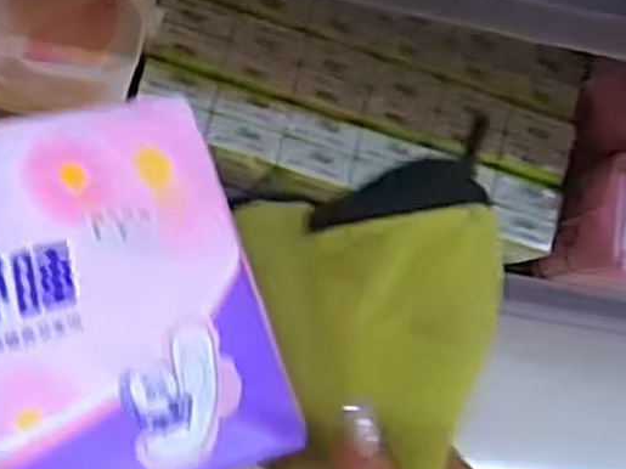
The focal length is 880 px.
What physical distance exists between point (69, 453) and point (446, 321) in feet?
0.423

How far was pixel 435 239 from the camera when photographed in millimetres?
280

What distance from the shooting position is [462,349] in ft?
0.921

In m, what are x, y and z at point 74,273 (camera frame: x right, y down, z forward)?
(-0.061, 0.010, 0.217)

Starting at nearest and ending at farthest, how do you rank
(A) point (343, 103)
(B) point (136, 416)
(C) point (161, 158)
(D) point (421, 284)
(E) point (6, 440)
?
(E) point (6, 440) → (B) point (136, 416) → (C) point (161, 158) → (D) point (421, 284) → (A) point (343, 103)

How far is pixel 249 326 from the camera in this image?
0.246m

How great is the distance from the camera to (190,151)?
9.94 inches

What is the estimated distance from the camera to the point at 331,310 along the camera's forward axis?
28.2cm

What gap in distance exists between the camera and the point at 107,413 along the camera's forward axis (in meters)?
0.209

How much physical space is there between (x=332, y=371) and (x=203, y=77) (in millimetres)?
386

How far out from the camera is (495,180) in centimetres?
67.5

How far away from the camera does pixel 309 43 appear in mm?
660

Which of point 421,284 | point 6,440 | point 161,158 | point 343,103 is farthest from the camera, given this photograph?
point 343,103

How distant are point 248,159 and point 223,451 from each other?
1.348 feet

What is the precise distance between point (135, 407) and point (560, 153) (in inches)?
21.16

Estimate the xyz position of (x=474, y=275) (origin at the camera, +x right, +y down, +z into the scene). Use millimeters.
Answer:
(49, 13, 285)

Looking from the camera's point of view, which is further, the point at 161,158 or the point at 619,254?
the point at 619,254

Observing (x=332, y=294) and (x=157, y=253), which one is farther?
(x=332, y=294)

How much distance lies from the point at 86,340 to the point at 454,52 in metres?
0.510

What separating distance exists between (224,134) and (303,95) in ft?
0.216

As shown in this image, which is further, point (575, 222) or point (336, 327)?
point (575, 222)

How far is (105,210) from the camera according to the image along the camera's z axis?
0.228 metres

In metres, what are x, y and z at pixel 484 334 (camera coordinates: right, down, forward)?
(0.052, 0.032, 0.283)
